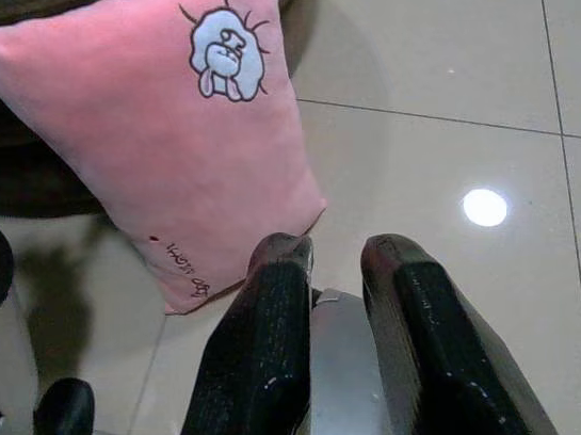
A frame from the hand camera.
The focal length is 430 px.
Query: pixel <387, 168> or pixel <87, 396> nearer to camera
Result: pixel <87, 396>
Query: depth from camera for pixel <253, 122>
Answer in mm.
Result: 428
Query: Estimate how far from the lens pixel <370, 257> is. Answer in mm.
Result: 88
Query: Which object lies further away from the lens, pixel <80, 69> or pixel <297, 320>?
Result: pixel <80, 69>
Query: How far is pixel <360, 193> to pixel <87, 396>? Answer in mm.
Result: 469
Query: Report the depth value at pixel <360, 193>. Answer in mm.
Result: 670
